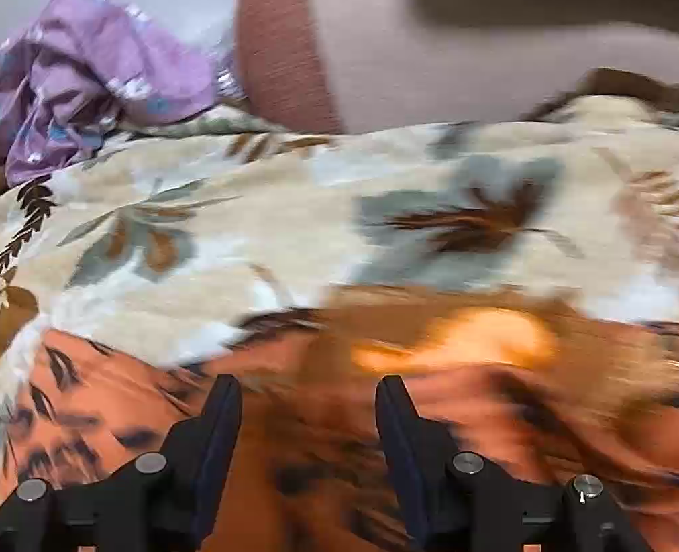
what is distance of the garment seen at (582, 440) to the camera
Close to 5.6 inches.
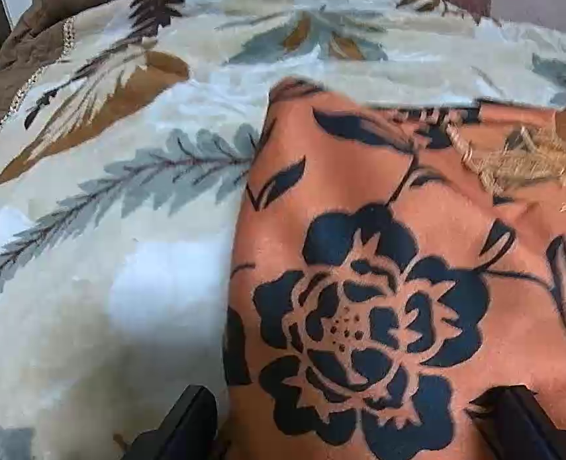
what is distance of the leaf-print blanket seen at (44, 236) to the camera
Close to 7.8 inches.
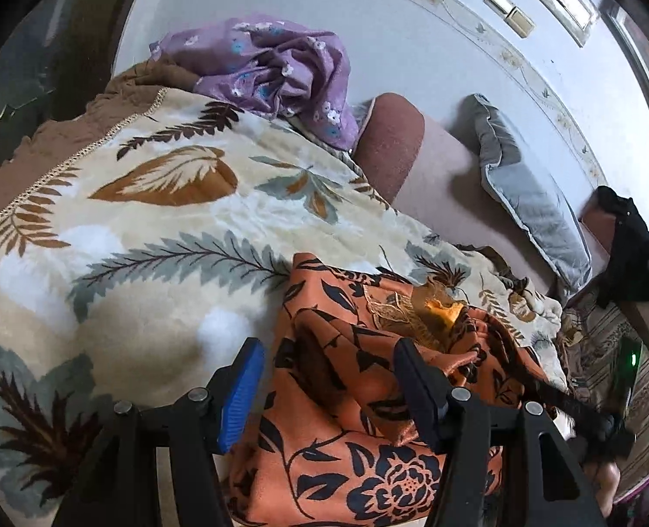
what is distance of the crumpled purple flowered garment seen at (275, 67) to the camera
Close to 13.7 inches.
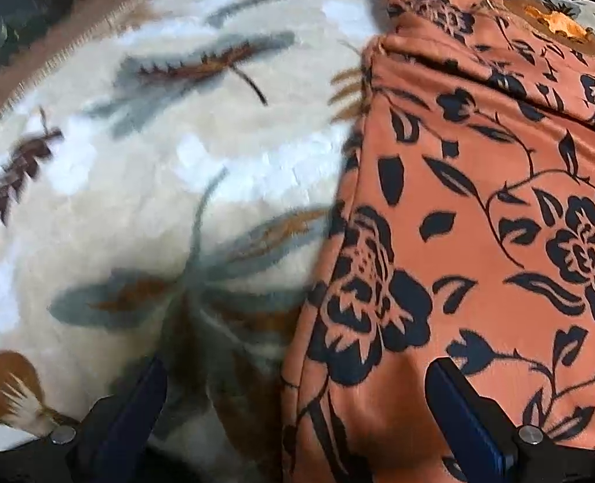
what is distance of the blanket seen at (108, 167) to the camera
Close to 7.4 inches.
